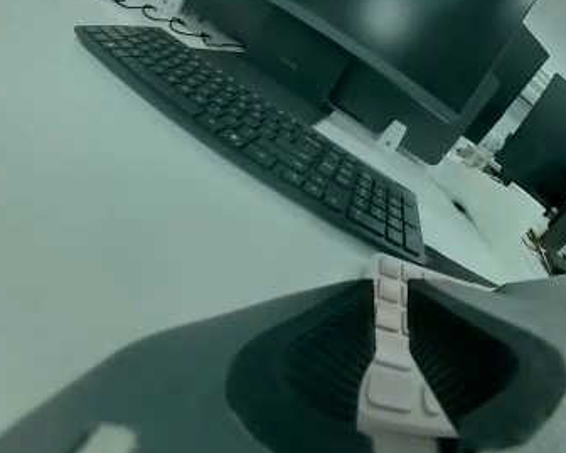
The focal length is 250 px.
**Question:** Check whether the distance from the camera to point x=453, y=47 is below 10 cm. Return JSON.
**Answer:** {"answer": false}

**Question:** how far away is point x=395, y=59 from point x=509, y=96
(in centimeters) Return JSON.
**Answer:** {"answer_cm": 49.8}

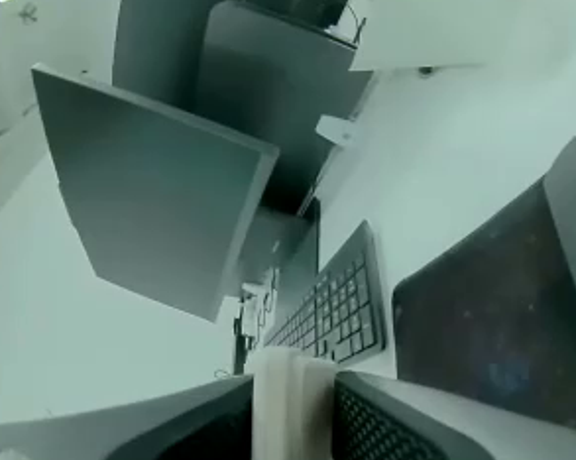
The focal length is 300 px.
**Question:** Check whether the distance from the camera to point x=118, y=101 is below 50 cm. Return JSON.
**Answer:** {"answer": true}

**Question:** how far away is point x=388, y=280 from point x=525, y=48
(in centimeters) Return JSON.
**Answer:** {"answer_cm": 20.6}

